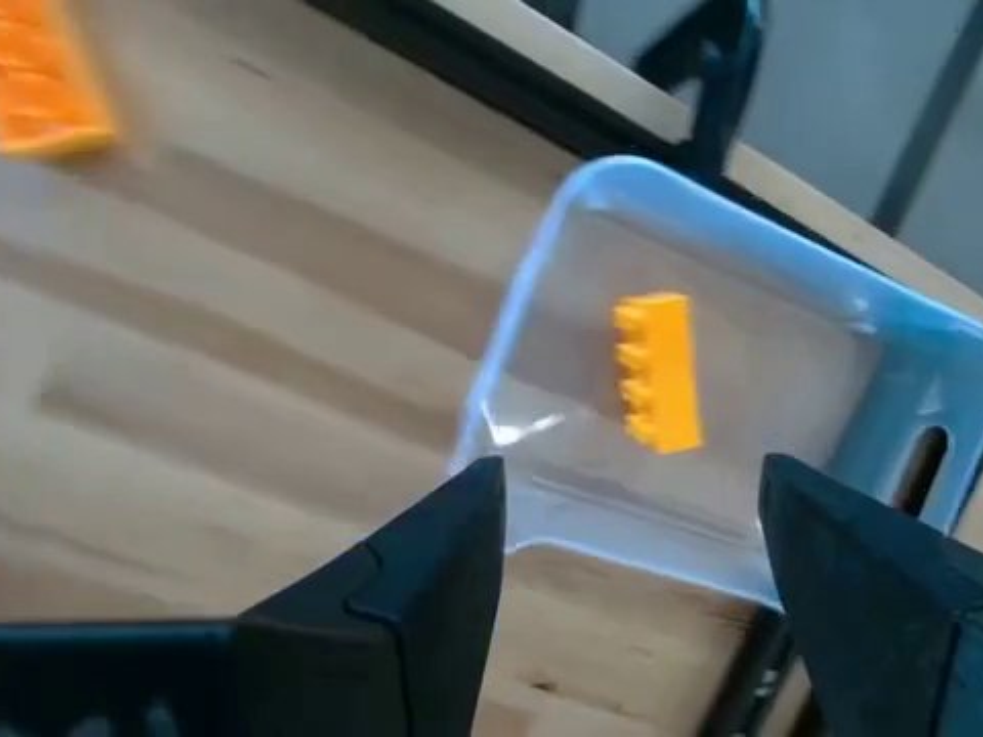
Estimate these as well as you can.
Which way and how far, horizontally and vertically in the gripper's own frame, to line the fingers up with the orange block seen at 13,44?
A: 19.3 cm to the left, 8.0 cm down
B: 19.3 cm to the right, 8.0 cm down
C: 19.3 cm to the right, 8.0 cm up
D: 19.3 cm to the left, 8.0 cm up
D: 19.3 cm to the left, 8.0 cm up
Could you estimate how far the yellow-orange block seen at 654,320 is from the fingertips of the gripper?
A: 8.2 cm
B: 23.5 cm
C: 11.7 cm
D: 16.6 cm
D: 16.6 cm
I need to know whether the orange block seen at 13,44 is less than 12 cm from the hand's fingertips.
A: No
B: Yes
A: No
